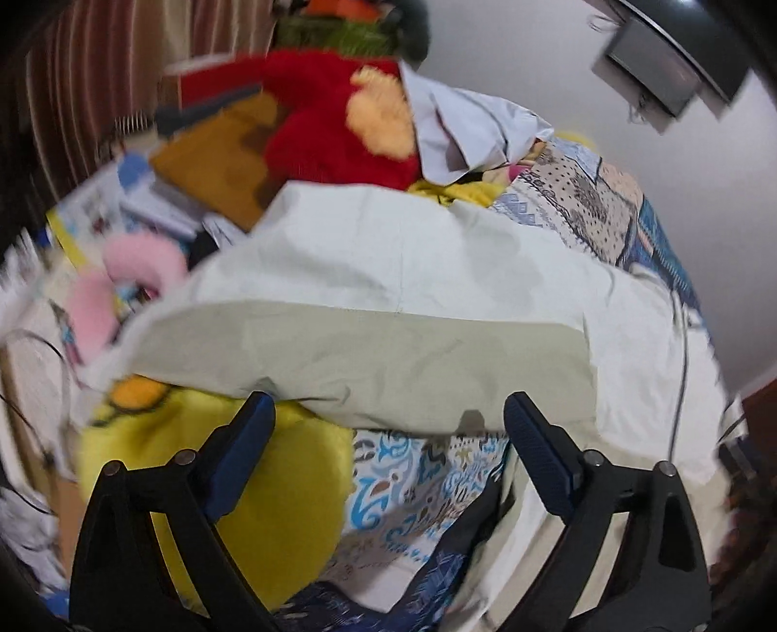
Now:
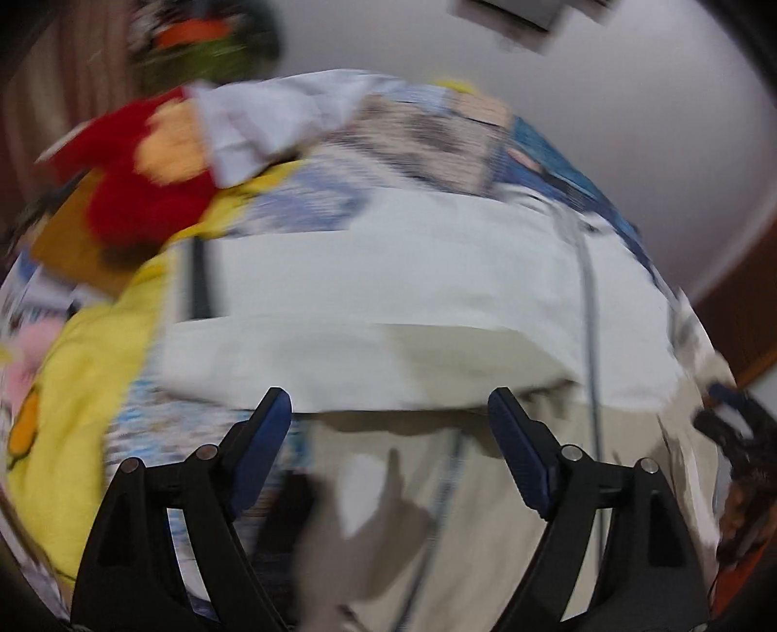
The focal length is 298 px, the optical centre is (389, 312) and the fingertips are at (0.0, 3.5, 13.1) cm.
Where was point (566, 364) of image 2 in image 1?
[661, 428]
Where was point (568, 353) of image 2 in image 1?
[664, 420]
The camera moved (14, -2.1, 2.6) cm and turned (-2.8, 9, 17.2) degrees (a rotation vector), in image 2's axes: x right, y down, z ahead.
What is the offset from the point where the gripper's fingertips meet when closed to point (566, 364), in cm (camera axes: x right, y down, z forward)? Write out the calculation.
Match in image 1: (661, 428)
Lens distortion: too large to triangulate
Estimated depth ≈ 25.3 cm
Right of the camera ≈ 17.5 cm
Down from the camera ≈ 5.1 cm
From the fingertips = (right, down, depth) − fingertips = (17.5, 5.1, 25.3) − (0.0, 3.5, 13.1) = (17.5, 1.6, 12.2) cm
Would the fingertips close on that exact spot? no
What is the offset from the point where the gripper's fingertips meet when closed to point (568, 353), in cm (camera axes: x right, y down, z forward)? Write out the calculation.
Match in image 1: (664, 420)
Lens distortion: too large to triangulate
Estimated depth ≈ 25.7 cm
Right of the camera ≈ 17.9 cm
Down from the camera ≈ 4.1 cm
From the fingertips = (right, down, depth) − fingertips = (17.9, 4.1, 25.7) − (0.0, 3.5, 13.1) = (17.9, 0.6, 12.6) cm
Would the fingertips close on that exact spot? no
